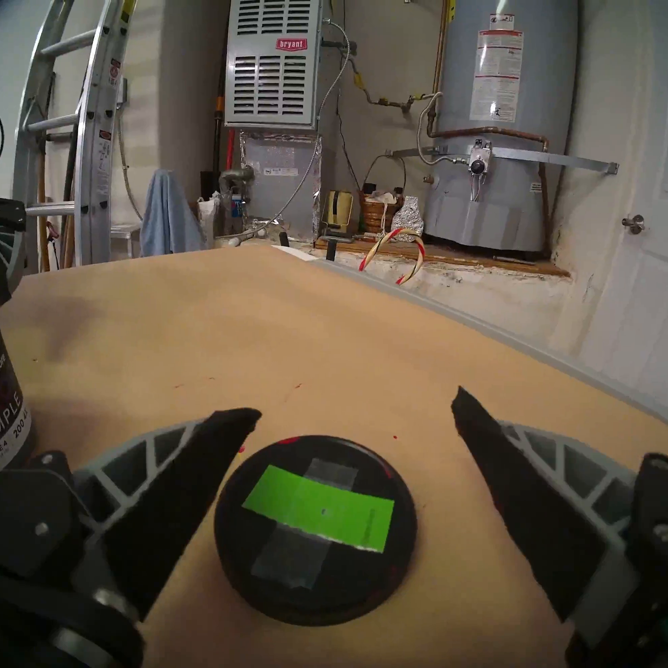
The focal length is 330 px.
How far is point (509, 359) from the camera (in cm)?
23.9
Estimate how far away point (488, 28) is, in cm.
111.8
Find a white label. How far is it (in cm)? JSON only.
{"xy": [267, 170], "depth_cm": 140.2}
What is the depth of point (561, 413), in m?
0.187
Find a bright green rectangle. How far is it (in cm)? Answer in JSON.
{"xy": [342, 515], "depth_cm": 11.1}
